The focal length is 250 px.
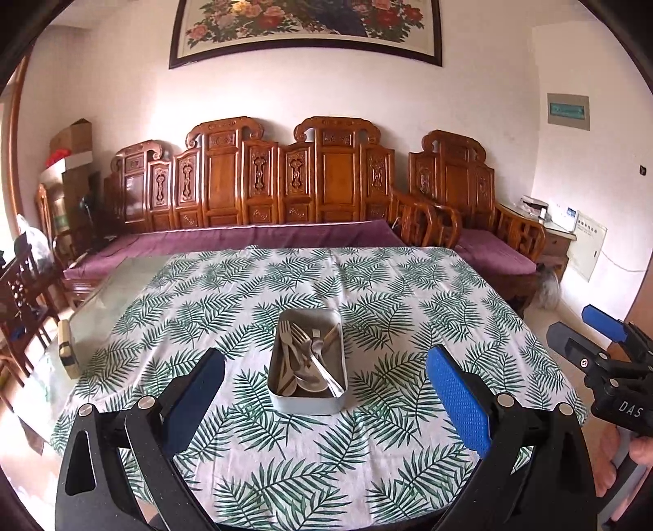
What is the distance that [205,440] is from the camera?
29.3 cm

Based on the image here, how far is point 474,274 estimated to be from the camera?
760 millimetres

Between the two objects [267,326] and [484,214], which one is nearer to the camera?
[267,326]

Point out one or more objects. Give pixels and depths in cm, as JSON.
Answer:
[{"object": "leaf-print cloth", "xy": [408, 294], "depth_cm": 64.8}, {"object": "tin", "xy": [308, 402], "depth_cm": 33.3}]

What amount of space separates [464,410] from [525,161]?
2311mm

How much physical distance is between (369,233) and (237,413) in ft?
3.73

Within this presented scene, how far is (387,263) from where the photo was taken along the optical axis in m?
0.80

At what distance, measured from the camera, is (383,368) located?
0.44 m

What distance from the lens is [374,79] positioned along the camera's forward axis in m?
1.19

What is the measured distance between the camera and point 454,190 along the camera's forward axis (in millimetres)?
1452

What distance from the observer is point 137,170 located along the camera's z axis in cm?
126.0

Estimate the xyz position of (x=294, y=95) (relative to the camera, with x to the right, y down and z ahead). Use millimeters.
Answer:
(-190, -1102, 1220)

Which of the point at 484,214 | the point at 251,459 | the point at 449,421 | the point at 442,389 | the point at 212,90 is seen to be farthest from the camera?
the point at 484,214

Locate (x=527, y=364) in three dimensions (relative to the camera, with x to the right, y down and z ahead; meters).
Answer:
(0.458, 0.197, 0.410)

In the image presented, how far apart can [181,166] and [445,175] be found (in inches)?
67.51

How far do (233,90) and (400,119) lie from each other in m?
1.07

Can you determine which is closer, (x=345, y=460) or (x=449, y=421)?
(x=345, y=460)

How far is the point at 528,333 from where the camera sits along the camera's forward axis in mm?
496
